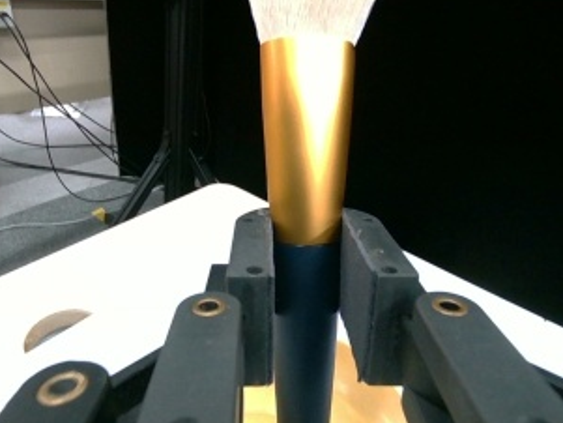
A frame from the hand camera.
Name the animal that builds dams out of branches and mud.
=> The beaver
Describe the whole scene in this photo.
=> A dark gripper holds a brush upright, with its pale bristles at the top, a shiny gold ferrule and a dark blue handle. Behind it is a white surface with a rounded corner, and a black backdrop fills much of the background. Loose cables and a black stand can be seen on the left.
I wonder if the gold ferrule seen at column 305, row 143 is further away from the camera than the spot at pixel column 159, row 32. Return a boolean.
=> False
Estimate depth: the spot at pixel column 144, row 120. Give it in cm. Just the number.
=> 137.0
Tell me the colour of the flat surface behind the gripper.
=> The surface is white.
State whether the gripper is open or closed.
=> The gripper is closed around the object between its jaws.
